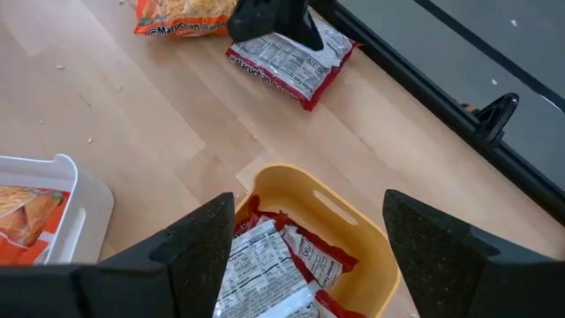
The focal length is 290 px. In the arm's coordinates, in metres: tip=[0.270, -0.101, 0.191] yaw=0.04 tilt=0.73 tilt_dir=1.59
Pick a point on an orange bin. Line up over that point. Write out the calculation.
Orange bin: at (293, 193)
Spot straight below the gripper: (290, 243)
Offset right in the picture ~ 0.004 m
Offset up in the picture ~ 0.048 m
Picture right, in the arm's axes = (cos(yaw), sin(yaw)) = (cos(0.04), sin(0.04)) = (0.999, 0.040)
Picture up, in the arm's axes = (-sin(yaw), cos(yaw)) = (-0.040, 0.999)
Move = offset right * picture right + offset up * picture up = 0.004 * (0.999, 0.040) + 0.048 * (-0.040, 0.999) = (0.002, 0.048) m
Target = tip + move = (0.270, -0.101) + (0.002, 0.048) = (0.272, -0.053) m
Distance to move = sqrt(0.002**2 + 0.048**2) = 0.048 m
Lined up before moving (within 0.02 m)? 0.048 >= 0.02, so no
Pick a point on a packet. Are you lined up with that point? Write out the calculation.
Packet: at (169, 18)
Spot straight below the gripper: (290, 243)
Offset right in the picture ~ -0.143 m
Offset up in the picture ~ 0.257 m
Picture right, in the arm's axes = (cos(yaw), sin(yaw)) = (cos(0.04), sin(0.04)) = (0.999, 0.040)
Picture up, in the arm's axes = (-sin(yaw), cos(yaw)) = (-0.040, 0.999)
Move = offset right * picture right + offset up * picture up = -0.143 * (0.999, 0.040) + 0.257 * (-0.040, 0.999) = (-0.153, 0.251) m
Target = tip + move = (0.270, -0.101) + (-0.153, 0.251) = (0.117, 0.150) m
Distance to move = sqrt((-0.153)**2 + 0.251**2) = 0.294 m
Lined up (within 0.02 m)? 0.294 >= 0.02, so no
